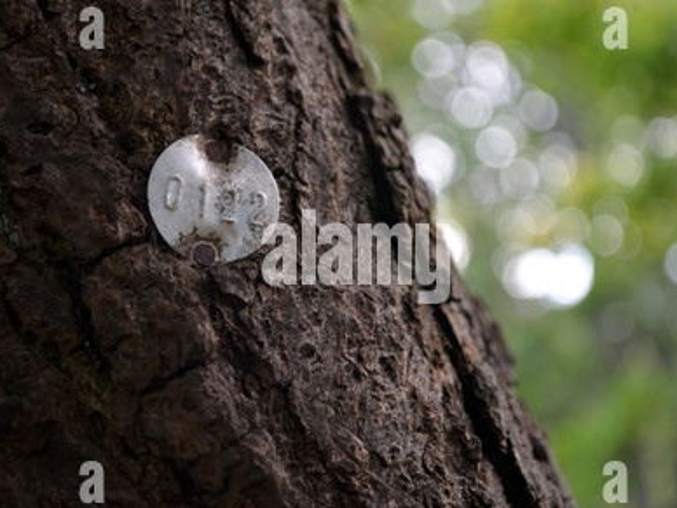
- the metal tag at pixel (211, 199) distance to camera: 26.7 cm
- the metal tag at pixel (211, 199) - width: 3.1 cm
